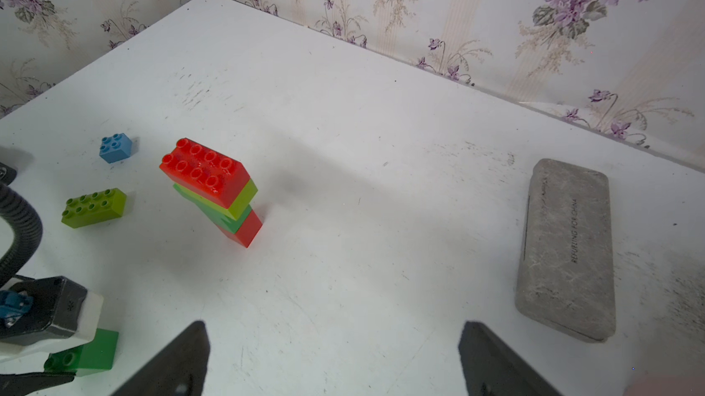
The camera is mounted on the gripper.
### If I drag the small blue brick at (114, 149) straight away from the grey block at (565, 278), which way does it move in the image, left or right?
left

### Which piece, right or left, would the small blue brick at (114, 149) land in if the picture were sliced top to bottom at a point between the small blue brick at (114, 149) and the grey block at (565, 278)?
left

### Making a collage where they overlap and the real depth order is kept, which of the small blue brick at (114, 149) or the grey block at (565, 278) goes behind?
the small blue brick

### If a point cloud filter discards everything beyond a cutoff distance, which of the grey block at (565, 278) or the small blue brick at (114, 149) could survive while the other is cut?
the grey block

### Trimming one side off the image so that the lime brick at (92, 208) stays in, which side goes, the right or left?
right

